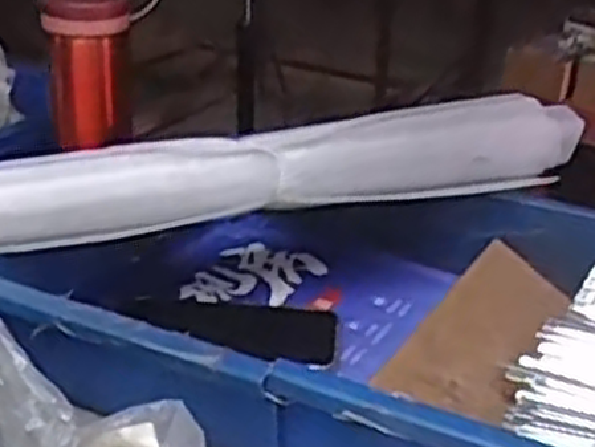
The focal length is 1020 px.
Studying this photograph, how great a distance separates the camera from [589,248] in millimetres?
650

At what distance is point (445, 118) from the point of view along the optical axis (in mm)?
653

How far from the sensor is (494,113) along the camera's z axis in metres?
0.664

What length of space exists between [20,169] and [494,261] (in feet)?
1.009

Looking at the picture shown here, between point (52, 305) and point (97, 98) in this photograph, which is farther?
point (97, 98)

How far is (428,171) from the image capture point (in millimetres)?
650

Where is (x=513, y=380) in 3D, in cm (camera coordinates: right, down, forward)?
(11.9, 8.6, 55.3)

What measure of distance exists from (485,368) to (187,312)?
20.5 centimetres

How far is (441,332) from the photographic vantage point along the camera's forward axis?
57.2 cm

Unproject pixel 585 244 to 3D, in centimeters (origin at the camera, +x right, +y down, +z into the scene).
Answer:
(18.4, 1.4, 65.0)

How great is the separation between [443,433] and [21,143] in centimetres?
42.9

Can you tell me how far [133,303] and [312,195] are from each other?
0.138m

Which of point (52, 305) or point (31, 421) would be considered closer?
point (31, 421)

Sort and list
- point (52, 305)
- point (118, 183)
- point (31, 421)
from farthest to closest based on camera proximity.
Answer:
point (118, 183)
point (52, 305)
point (31, 421)

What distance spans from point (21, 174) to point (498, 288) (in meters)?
0.303

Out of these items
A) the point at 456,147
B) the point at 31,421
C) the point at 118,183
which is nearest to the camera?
the point at 31,421

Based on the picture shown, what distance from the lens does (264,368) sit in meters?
0.481

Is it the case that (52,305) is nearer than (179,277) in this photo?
Yes

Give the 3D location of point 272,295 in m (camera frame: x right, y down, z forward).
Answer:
(-0.017, 0.049, 0.697)

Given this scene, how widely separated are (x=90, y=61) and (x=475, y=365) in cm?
33.7

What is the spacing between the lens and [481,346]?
582 mm

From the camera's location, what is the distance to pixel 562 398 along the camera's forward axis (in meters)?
0.527

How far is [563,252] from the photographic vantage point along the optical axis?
2.182ft
